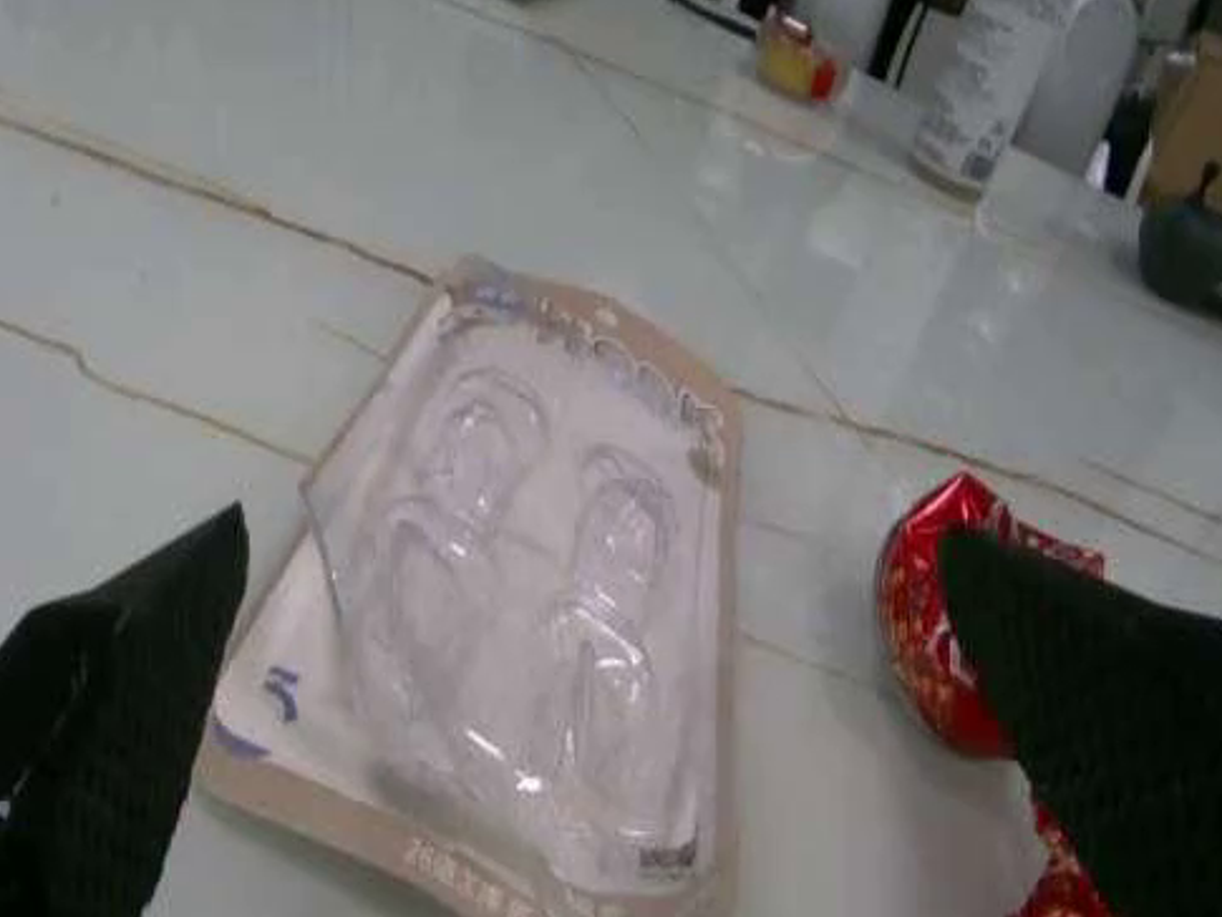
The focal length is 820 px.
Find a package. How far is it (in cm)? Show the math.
Position in the image: (530, 636)
Edges: (303, 491), (729, 721)
Span in pixels = √((729 - 303)² + (721 - 491)²) = 484 px
Real span ≈ 11.5 cm
Distance from the camera = focal length × real span / span in pixels = 820 × 11.5 / 484 = 19.5 cm
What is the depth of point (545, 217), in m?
0.352
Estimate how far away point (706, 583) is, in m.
0.229
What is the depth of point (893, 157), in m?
0.552
